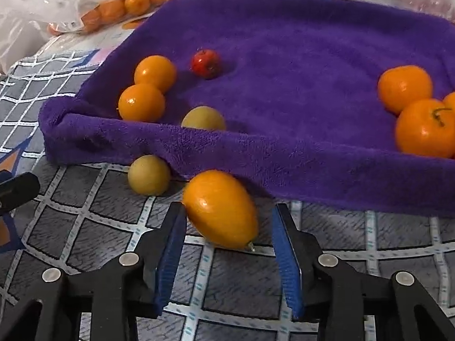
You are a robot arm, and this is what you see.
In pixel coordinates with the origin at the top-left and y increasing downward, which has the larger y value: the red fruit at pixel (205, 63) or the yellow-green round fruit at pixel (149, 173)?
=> The yellow-green round fruit
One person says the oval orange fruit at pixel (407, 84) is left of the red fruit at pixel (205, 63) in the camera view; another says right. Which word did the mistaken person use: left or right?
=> Left
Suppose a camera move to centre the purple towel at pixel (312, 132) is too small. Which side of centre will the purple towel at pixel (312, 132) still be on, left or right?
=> Right
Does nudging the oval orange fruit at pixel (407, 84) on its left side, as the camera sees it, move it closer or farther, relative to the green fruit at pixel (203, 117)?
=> Farther
